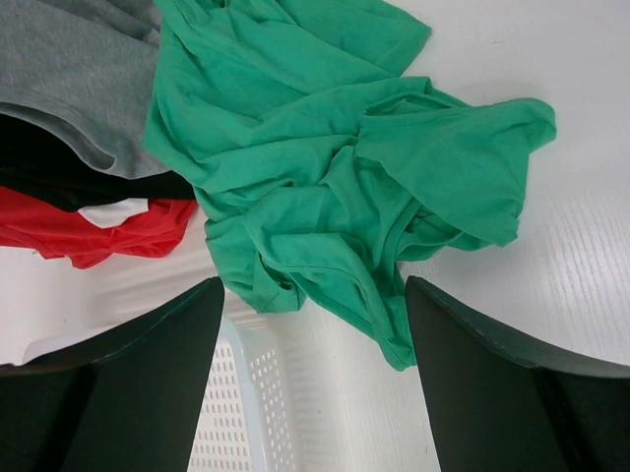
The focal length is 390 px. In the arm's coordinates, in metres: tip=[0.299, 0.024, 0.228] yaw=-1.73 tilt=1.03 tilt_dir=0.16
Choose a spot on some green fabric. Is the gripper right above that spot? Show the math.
Green fabric: pixel (333, 167)
Going straight down, the gripper lands at: (429, 274)
Offset right in the picture ≈ -0.069 m
Offset up in the picture ≈ 0.093 m
Picture right, in the arm's axes = (cos(yaw), sin(yaw)) = (cos(-1.73), sin(-1.73)) = (-0.159, -0.987)
Picture up, in the arm's axes = (-sin(yaw), cos(yaw)) = (0.987, -0.159)
Move = offset right * picture right + offset up * picture up = -0.069 * (-0.159, -0.987) + 0.093 * (0.987, -0.159) = (0.103, 0.053) m
Target = tip + move = (0.299, 0.024) + (0.103, 0.053) = (0.402, 0.077) m
Length of the move = sqrt(0.103^2 + 0.053^2) = 0.116 m
Lined up (within 0.02 m)? 0.116 >= 0.02, so no
